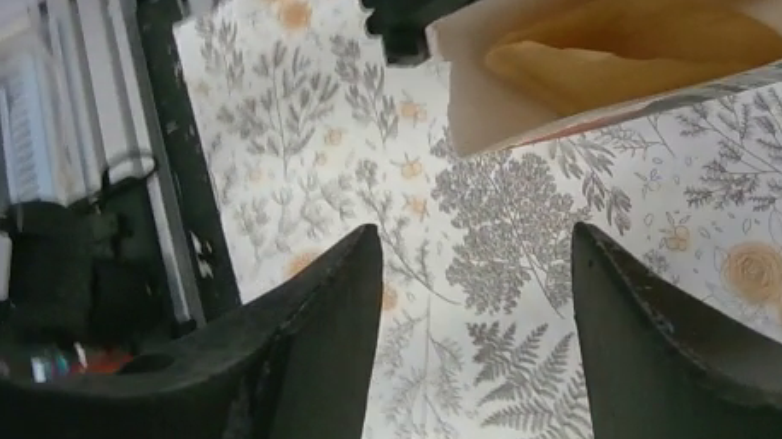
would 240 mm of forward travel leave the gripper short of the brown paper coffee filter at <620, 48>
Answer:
No.
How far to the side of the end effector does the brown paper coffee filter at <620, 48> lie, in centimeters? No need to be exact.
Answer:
Measured left/right from the fingertips, the brown paper coffee filter at <620, 48> sits 6 cm to the right.
